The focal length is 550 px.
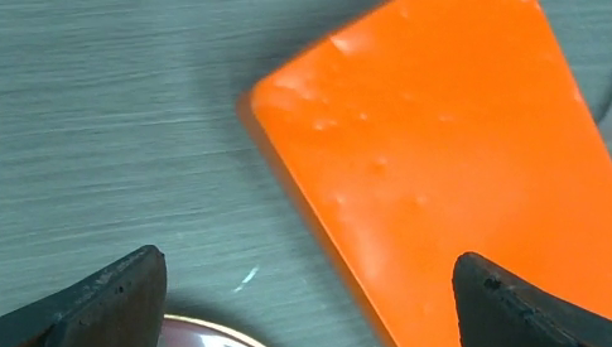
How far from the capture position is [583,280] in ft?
1.23

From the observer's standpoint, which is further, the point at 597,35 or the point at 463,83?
the point at 597,35

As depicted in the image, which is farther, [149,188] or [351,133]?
[149,188]

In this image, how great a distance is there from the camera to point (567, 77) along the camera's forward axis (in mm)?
359

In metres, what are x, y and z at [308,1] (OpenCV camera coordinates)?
(0.002, -0.119, 0.383)

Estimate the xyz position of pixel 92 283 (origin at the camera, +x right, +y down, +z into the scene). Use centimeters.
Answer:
(-4.5, 2.3, 11.4)

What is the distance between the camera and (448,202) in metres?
0.34

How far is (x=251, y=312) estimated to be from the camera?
1.259 feet

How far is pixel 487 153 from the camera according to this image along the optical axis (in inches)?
13.66

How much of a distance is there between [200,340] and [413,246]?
0.520 feet

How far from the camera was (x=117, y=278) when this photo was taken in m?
0.12

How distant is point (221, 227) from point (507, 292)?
28.7 centimetres

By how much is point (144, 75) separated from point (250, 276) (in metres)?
0.15

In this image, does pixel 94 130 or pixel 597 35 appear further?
pixel 597 35

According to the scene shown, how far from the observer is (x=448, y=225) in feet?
1.12

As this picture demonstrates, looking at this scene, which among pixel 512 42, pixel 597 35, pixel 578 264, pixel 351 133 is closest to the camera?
pixel 351 133

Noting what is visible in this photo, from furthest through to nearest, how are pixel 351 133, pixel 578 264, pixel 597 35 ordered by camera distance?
pixel 597 35, pixel 578 264, pixel 351 133

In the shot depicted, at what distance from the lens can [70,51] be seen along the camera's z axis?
34.6 cm

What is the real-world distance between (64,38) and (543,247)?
33.9 cm

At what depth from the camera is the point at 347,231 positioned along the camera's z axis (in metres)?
0.33

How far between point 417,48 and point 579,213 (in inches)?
6.43

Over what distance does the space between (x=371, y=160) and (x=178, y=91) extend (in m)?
0.14

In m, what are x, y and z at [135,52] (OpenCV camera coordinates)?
(-0.109, -0.078, 0.356)
